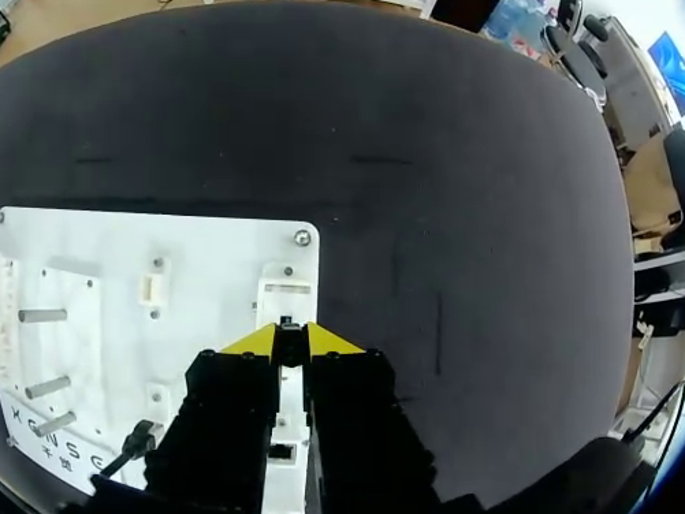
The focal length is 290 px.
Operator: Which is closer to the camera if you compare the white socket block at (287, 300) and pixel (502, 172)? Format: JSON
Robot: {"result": "white socket block at (287, 300)"}
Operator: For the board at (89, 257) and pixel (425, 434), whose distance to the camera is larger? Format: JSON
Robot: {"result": "pixel (425, 434)"}
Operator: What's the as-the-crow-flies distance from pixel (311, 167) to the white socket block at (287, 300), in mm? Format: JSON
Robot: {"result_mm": 88}
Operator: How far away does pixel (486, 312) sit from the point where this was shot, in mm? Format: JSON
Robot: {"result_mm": 191}
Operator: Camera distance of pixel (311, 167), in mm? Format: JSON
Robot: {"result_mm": 178}
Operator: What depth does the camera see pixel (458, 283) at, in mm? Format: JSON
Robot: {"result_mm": 189}
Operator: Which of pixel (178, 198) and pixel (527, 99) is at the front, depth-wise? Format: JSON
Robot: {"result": "pixel (178, 198)"}
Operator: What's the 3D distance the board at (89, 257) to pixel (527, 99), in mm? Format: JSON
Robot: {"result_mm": 416}
